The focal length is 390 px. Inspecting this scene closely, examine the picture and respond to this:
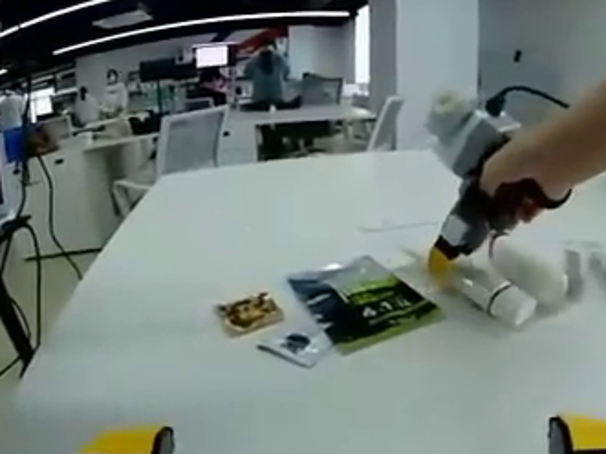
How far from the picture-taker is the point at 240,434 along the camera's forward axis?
258mm

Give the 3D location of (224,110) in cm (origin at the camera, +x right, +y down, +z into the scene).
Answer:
(-41.4, -59.1, 189.7)

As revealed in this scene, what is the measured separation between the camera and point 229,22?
5640 millimetres

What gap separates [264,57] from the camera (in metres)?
4.322

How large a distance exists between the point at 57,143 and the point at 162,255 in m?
2.518

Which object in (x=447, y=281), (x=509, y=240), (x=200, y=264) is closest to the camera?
(x=447, y=281)

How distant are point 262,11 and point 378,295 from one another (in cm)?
632.1

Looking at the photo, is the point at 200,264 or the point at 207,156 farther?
the point at 207,156

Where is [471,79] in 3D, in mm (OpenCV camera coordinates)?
(1354, -1251, 2833)

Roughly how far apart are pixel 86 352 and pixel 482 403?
390 millimetres

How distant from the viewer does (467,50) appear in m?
2.735

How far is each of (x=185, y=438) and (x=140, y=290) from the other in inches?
10.51

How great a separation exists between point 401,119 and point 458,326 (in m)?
2.807

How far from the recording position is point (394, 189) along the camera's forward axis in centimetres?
80.5

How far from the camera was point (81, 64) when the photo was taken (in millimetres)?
5530

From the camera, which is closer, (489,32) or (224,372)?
(224,372)

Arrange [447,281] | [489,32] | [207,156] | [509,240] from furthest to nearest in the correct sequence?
[489,32] > [207,156] > [509,240] > [447,281]

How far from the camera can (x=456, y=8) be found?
2.601m

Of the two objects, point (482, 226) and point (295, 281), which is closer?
point (482, 226)

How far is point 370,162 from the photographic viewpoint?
1.068 m

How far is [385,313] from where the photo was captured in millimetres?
382

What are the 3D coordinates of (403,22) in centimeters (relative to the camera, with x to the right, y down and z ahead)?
(72.4, -160.1, 263.9)

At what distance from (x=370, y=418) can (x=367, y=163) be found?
861 millimetres
